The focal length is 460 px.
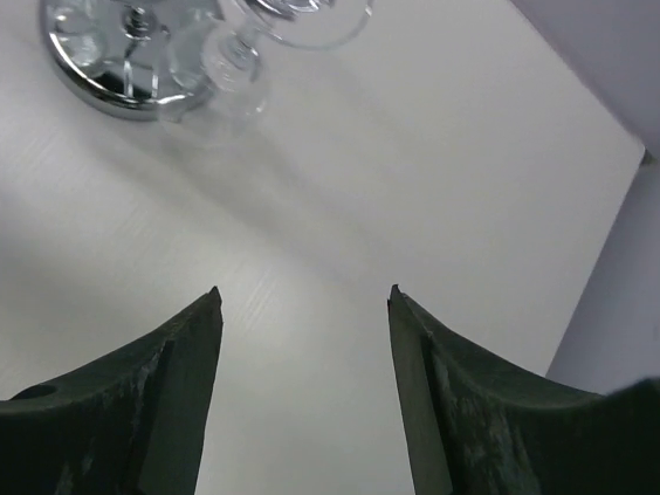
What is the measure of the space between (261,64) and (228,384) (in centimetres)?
28.8

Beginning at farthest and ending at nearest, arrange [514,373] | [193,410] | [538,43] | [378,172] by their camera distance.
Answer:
[538,43]
[378,172]
[193,410]
[514,373]

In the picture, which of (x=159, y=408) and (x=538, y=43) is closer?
(x=159, y=408)

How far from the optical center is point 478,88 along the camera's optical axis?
52.0 cm

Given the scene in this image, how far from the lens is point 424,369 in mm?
95

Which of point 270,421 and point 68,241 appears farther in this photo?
point 270,421

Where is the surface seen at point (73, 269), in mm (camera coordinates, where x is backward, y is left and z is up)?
(-351, 199, -17)

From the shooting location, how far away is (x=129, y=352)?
0.314 feet

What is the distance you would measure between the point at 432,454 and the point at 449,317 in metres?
0.407

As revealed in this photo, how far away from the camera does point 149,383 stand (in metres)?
0.086

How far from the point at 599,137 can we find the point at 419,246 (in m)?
0.319

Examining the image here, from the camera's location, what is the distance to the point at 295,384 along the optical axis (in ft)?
1.352

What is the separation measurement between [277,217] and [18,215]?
0.203 m

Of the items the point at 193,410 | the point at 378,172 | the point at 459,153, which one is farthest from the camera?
the point at 459,153

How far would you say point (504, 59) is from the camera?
0.540 meters

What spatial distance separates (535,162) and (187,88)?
0.401 metres

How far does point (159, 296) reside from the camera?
374mm

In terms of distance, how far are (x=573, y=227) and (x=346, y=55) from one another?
0.344 m

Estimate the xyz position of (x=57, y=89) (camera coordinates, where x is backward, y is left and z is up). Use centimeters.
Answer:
(-35.5, 21.5, 12.5)

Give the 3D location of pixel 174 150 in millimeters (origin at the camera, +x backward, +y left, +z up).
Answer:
(-386, 132, 82)

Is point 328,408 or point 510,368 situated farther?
point 328,408

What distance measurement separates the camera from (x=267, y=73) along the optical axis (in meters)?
0.424

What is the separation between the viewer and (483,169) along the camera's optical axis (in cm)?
51.4
